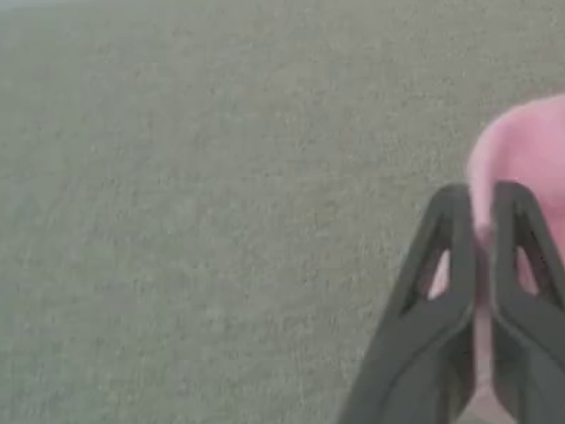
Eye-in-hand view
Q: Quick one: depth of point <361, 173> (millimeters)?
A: Roughly 283 mm.
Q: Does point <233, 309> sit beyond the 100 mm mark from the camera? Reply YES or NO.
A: YES.
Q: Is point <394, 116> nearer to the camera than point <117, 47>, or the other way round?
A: Point <394, 116>.
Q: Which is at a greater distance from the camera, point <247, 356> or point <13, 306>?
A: Point <13, 306>.
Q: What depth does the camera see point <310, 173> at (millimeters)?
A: Roughly 289 mm.
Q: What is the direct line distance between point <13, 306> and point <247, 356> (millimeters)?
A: Roughly 89 mm.
